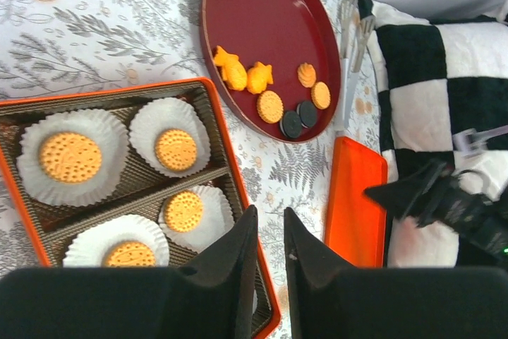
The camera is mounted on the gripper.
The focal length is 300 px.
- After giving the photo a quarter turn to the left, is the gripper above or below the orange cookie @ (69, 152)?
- Above
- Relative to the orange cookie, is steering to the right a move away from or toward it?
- Away from
